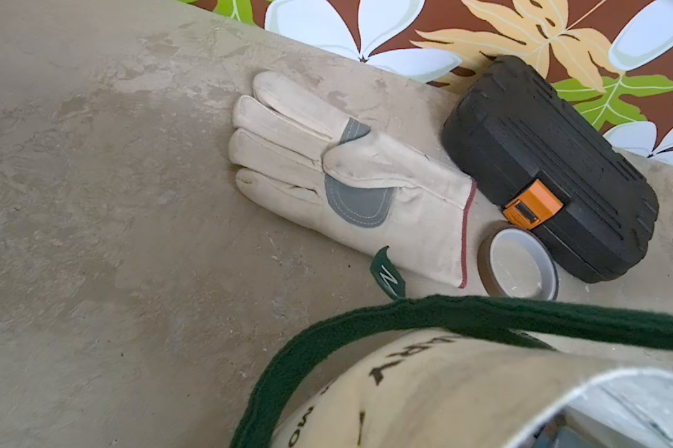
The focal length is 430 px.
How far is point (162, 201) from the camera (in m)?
0.33
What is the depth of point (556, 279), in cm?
45.0
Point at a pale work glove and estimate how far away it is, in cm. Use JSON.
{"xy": [327, 171], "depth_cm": 38.5}
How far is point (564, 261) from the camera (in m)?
0.47
